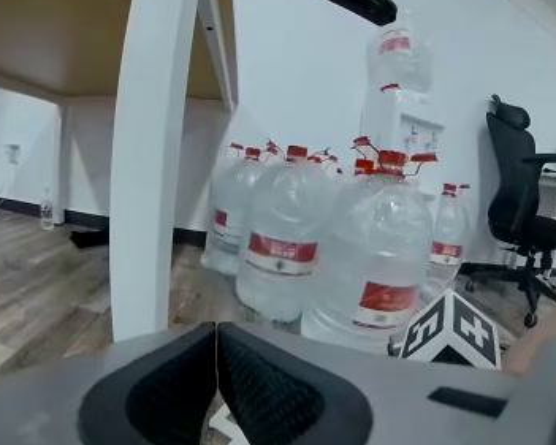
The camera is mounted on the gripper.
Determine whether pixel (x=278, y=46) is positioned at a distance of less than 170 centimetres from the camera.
yes
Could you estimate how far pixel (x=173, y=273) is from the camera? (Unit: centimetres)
82.7 centimetres
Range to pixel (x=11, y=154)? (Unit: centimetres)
81.8 centimetres
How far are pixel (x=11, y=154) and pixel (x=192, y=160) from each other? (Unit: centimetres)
116.7 centimetres
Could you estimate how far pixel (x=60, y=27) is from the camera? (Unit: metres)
0.280 metres
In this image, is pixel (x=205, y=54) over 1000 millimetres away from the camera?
no
